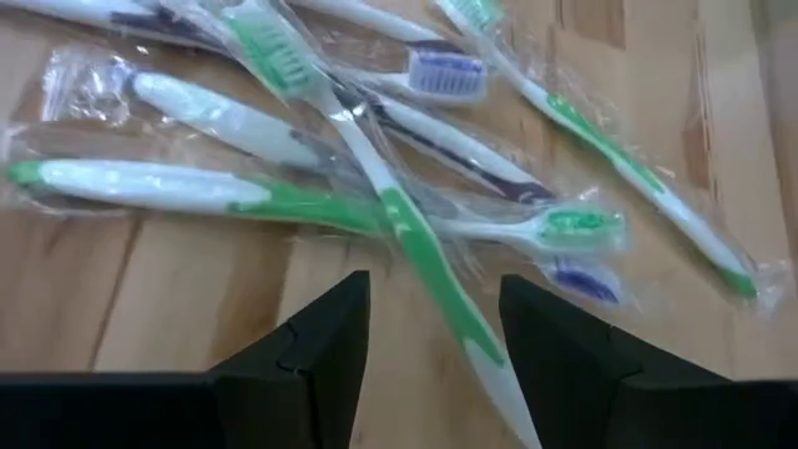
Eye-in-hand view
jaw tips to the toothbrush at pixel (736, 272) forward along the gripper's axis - 61 millimeters
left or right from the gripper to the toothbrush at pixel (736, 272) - Right
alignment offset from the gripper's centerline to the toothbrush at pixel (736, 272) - 135 millimeters right, 22 millimeters down
